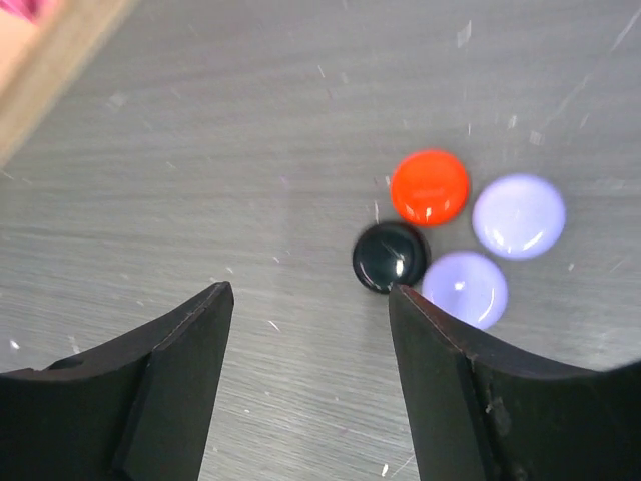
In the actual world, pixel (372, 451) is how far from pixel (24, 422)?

approx. 24.9 cm

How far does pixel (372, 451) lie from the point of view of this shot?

approx. 25.9 cm

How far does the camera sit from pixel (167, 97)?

approx. 37.5 cm

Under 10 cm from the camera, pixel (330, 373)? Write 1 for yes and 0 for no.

0

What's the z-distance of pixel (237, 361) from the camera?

approx. 31.0 cm

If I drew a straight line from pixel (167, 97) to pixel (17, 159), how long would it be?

approx. 24.1 cm

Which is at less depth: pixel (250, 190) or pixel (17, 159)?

pixel (250, 190)

